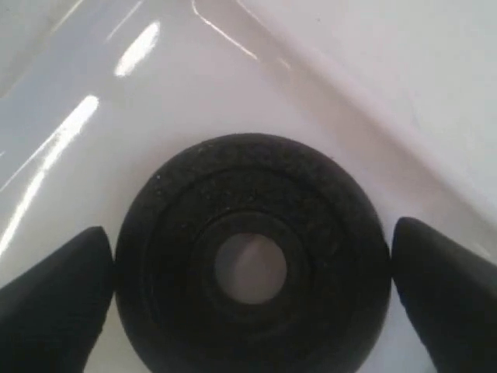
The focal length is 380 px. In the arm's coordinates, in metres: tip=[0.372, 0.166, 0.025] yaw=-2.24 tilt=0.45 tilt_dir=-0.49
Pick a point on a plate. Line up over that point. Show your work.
Plate: pixel (326, 249)
Going straight down, the gripper lands at: (248, 265)
Error right in the image ~ 0.024 m
Error up in the image ~ 0.008 m
Image right, in the arm's axes = (cos(yaw), sin(yaw)) = (cos(-2.24), sin(-2.24)) = (-0.620, -0.784)
Image up, in the arm's axes = (-sin(yaw), cos(yaw)) = (0.784, -0.620)
Move = error right * image right + error up * image up = 0.024 * (-0.620, -0.784) + 0.008 * (0.784, -0.620) = (-0.009, -0.024) m
New position = tip + move = (0.372, 0.166) + (-0.009, -0.024) = (0.363, 0.142) m
Distance to move = sqrt((-0.009)**2 + (-0.024)**2) = 0.026 m
Lined up already (within 0.02 m)? 0.026 >= 0.02, so no
